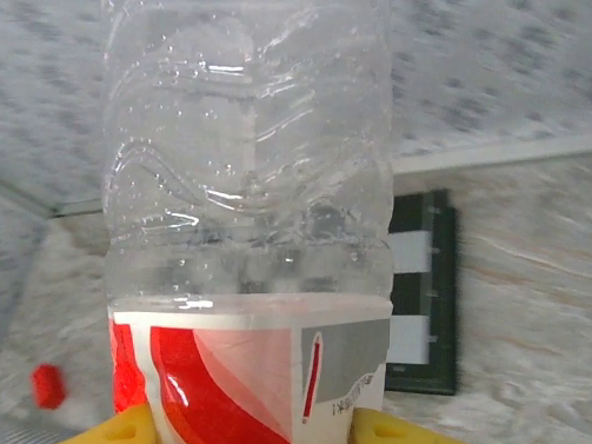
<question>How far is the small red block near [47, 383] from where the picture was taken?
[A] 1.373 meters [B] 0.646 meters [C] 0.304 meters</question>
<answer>B</answer>
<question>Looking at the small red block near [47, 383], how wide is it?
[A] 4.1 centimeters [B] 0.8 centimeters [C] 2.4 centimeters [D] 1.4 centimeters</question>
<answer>A</answer>
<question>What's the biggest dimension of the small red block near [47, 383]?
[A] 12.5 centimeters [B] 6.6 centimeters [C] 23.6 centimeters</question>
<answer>B</answer>
